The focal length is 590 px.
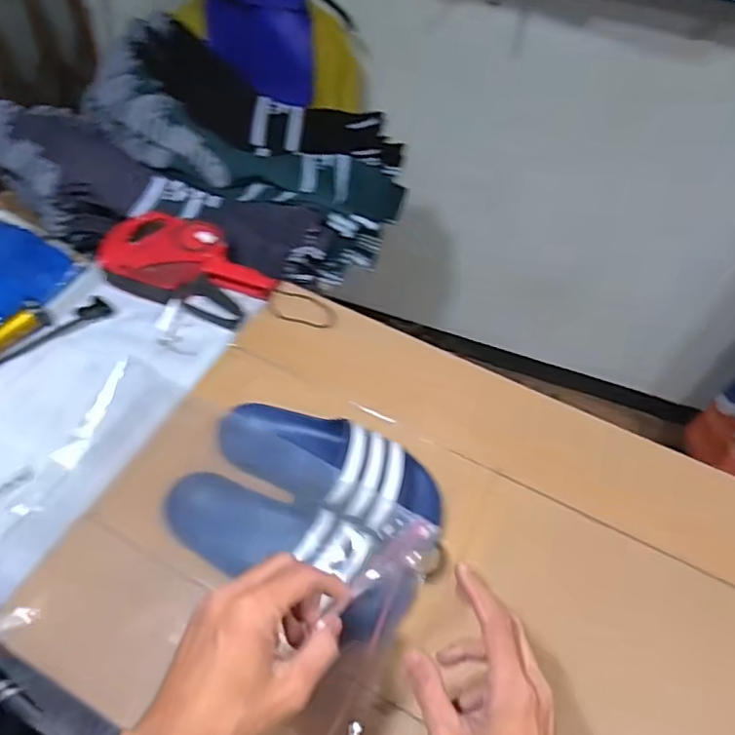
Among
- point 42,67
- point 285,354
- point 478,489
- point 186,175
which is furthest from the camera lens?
point 42,67

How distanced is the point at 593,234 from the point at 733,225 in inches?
14.44

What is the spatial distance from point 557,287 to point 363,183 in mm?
1092

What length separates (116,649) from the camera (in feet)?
1.745

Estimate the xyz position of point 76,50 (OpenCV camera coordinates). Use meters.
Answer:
(-0.883, -0.963, 1.798)

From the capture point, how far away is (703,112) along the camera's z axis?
1460 mm

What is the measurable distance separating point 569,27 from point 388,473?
137.3 centimetres

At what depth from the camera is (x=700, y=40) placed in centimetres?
135.6

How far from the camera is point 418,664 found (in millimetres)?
413

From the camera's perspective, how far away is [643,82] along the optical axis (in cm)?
149.3

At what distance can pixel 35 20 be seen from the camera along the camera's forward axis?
66.13 inches

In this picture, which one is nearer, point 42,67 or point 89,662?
point 89,662

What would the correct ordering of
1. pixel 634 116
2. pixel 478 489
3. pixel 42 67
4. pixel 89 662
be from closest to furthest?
pixel 89 662, pixel 478 489, pixel 634 116, pixel 42 67

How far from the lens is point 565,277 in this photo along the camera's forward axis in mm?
1871

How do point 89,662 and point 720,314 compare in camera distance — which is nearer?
point 89,662

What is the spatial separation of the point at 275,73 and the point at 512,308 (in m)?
1.079

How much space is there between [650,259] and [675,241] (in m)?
0.083

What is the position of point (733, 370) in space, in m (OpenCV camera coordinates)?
(1.034, 0.010, 1.673)

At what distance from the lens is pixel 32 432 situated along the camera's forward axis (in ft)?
2.233

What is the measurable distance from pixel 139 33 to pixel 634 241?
138.3cm

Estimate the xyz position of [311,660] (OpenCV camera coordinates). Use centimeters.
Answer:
(-3.6, 18.8, 38.0)

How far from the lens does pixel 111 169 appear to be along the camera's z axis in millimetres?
1003

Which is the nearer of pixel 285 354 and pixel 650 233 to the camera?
pixel 285 354
